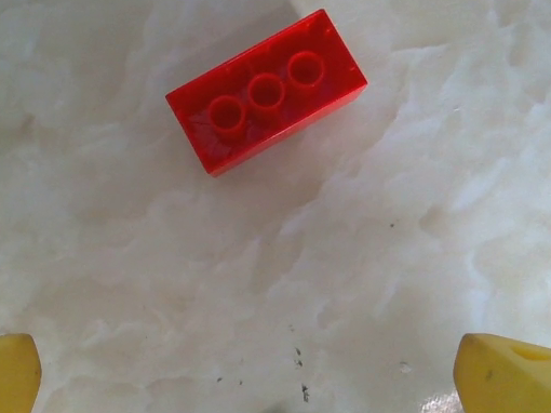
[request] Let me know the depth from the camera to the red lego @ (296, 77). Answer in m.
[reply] 0.151m
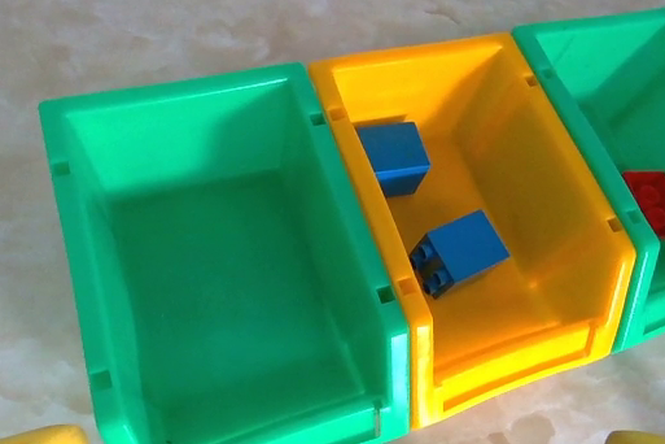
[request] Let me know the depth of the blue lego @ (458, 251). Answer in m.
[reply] 0.274m
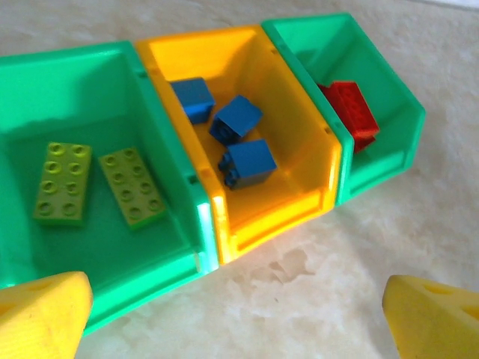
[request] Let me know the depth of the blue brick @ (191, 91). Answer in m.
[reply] 0.274m
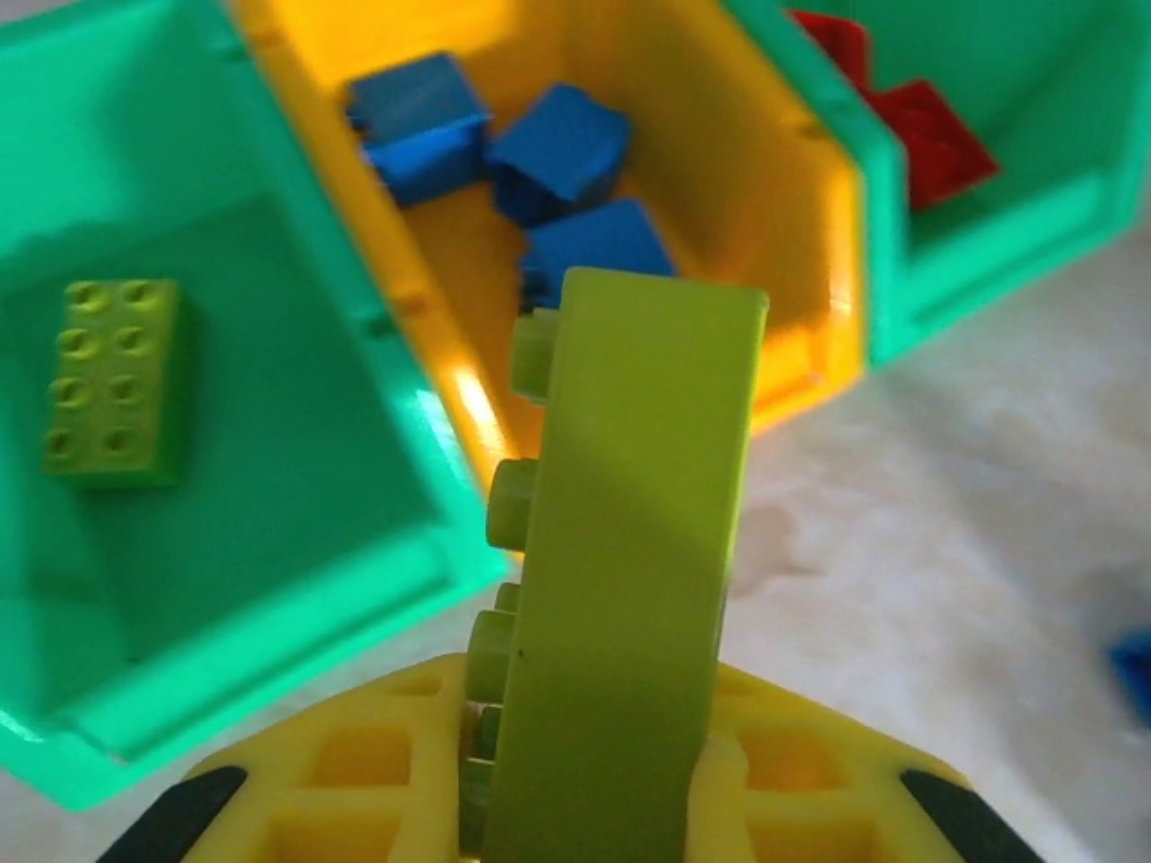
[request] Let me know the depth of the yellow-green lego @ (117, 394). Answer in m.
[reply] 0.206m
